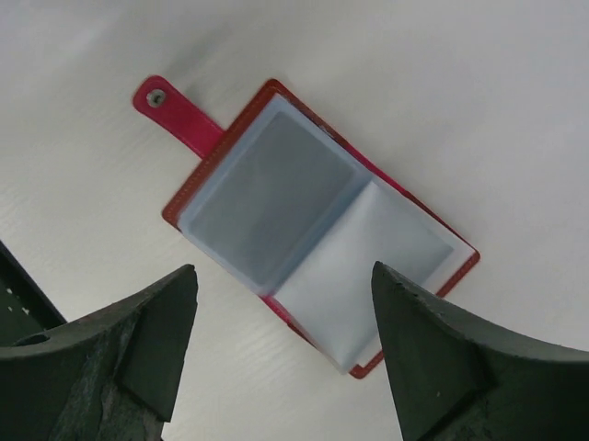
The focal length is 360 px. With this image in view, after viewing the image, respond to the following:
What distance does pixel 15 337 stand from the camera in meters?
0.230

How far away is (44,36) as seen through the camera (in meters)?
0.207

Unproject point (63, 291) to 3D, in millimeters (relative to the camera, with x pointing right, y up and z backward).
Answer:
(-148, -44, -228)

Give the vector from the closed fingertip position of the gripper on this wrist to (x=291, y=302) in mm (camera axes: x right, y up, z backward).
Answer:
(2, -26, -62)

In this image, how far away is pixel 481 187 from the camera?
21.2 cm

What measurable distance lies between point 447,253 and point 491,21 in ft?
0.437

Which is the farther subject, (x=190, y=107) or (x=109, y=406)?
(x=190, y=107)

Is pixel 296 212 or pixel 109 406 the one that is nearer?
pixel 109 406

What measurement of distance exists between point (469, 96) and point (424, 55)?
35mm

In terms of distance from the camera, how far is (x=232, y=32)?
0.669ft

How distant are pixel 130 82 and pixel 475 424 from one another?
227mm

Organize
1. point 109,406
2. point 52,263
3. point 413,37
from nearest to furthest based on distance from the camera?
point 109,406 → point 413,37 → point 52,263

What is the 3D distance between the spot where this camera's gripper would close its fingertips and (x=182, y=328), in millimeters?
46

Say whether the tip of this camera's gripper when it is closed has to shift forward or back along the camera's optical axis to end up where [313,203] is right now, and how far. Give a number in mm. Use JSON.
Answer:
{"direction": "forward", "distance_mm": 55}

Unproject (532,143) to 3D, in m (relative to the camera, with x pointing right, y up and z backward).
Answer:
(0.139, 0.047, -0.208)

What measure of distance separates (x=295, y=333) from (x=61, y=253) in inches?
6.14

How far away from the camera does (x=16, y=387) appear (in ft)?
0.163

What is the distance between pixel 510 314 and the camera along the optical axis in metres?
0.221

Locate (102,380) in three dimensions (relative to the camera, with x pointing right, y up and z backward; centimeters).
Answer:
(-3.9, -3.2, -7.2)

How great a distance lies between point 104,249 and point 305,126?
0.474 ft

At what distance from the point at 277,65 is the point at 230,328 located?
0.529 ft

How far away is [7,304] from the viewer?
228 mm

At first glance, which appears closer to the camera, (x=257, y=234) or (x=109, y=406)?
(x=109, y=406)

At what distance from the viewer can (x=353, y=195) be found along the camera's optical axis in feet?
0.667

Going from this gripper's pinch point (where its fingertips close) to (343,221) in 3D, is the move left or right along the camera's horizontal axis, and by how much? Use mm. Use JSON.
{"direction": "right", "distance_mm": 32}

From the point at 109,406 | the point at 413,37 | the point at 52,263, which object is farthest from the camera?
the point at 52,263

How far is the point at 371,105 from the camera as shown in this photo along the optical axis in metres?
0.207
